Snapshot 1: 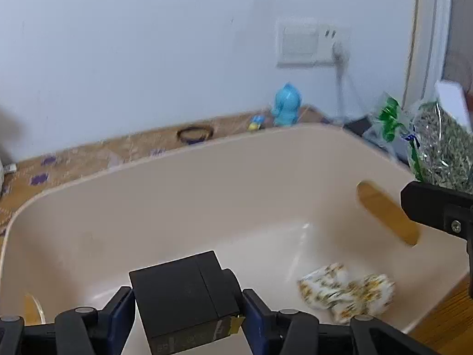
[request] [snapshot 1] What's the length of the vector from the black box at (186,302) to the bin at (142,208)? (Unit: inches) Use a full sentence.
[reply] The black box at (186,302) and the bin at (142,208) are 6.6 inches apart.
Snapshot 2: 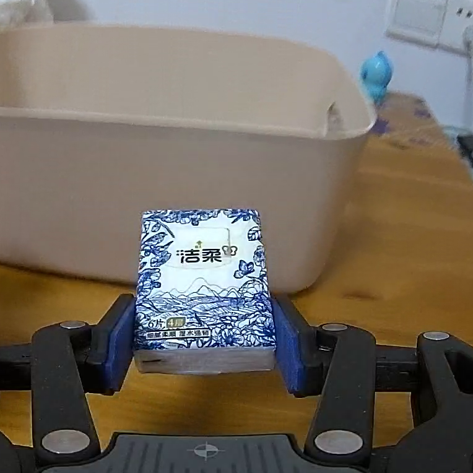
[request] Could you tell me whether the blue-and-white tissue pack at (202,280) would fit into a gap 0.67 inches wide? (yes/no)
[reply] no
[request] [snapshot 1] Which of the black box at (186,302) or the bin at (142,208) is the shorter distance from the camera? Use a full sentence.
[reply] Of the black box at (186,302) and the bin at (142,208), the one in front from the camera's view is the black box.
